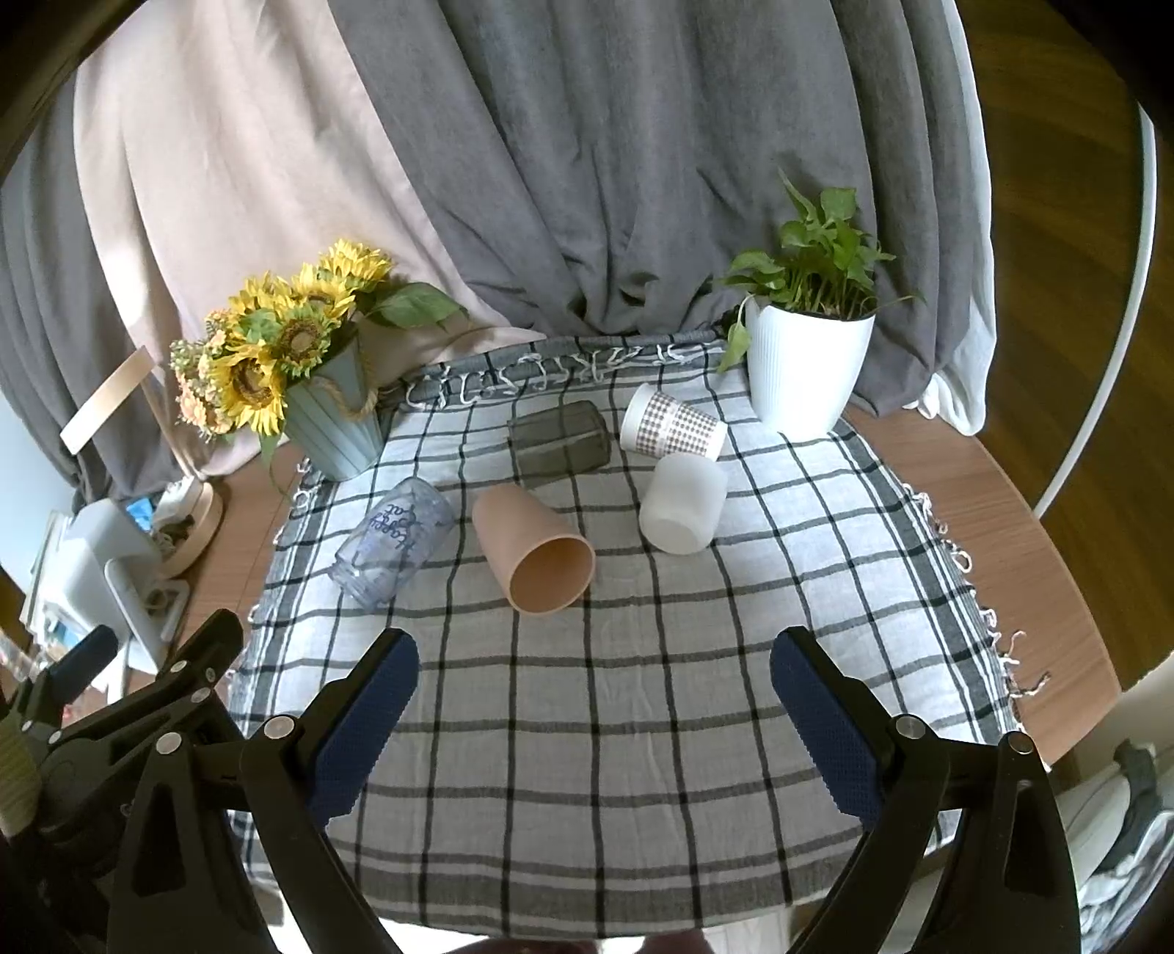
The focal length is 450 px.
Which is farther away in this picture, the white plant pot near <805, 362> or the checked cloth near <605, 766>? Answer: Of the white plant pot near <805, 362> and the checked cloth near <605, 766>, the more distant from the viewpoint is the white plant pot.
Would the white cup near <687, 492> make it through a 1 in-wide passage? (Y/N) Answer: N.
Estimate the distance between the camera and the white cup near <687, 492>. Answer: The depth of the white cup near <687, 492> is 13.9 in.
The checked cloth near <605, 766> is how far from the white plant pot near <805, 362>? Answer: The real-world distance between the white plant pot near <805, 362> and the checked cloth near <605, 766> is approximately 15.3 in.
